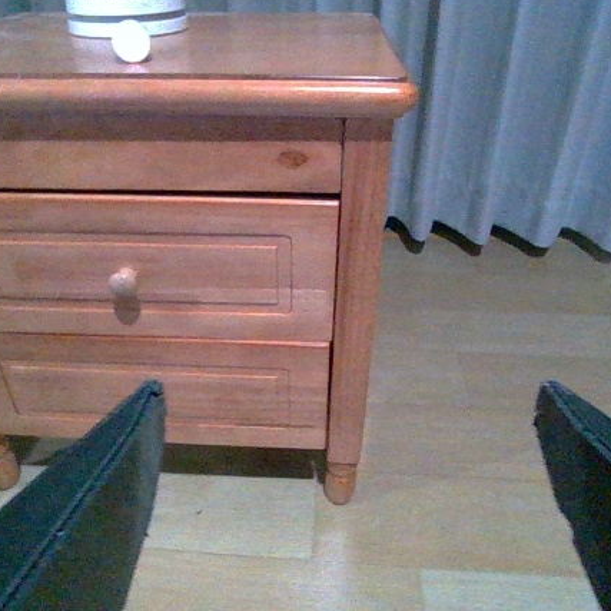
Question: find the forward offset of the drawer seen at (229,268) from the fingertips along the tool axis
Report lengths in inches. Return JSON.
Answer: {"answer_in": 15.0}

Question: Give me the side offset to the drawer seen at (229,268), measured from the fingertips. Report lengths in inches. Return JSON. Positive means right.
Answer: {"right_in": -2.9}

